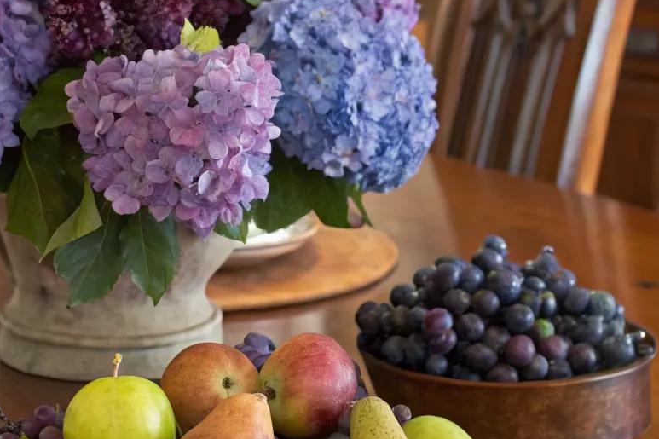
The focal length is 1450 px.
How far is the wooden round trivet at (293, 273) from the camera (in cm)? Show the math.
Opposite edges: (208, 292), (397, 248)
Physical size ≈ 18.9 cm
Size in the image = √((397 - 208)² + (292 - 248)²) = 194 px
Distance = focal length × physical size / size in the image = 1450 × 18.9 / 194 = 141.3 cm
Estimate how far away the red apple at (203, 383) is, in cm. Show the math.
Opposite edges: (175, 418), (256, 369)
Physical size ≈ 5.2 cm
Size in the image = √((256 - 175)² + (418 - 369)²) = 95 px
Distance = focal length × physical size / size in the image = 1450 × 5.2 / 95 = 79.4 cm
